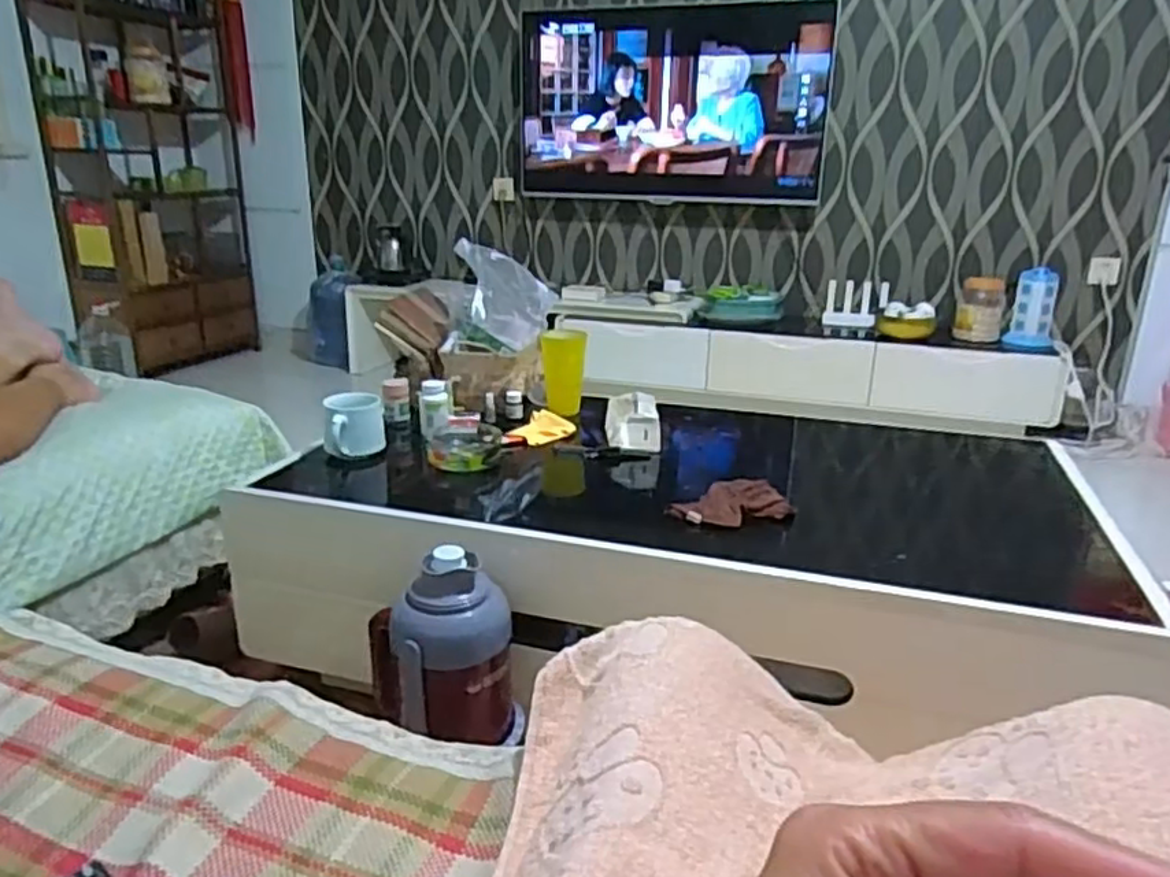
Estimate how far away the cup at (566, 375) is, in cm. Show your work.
Edges: (565, 329), (559, 415)
Physical size ≈ 16.9 cm
Size in the image = √((565 − 559)² + (415 − 329)²) = 86 px
Focal length ≈ 820 px
Distance from the camera = focal length × physical size / size in the image = 820 × 16.9 / 86 = 161.1 cm
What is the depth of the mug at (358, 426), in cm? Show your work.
Edges: (354, 392), (354, 460)
Physical size ≈ 11.4 cm
Size in the image = 460 − 392 = 68 px
Distance from the camera = focal length × physical size / size in the image = 820 × 11.4 / 68 = 137.5 cm
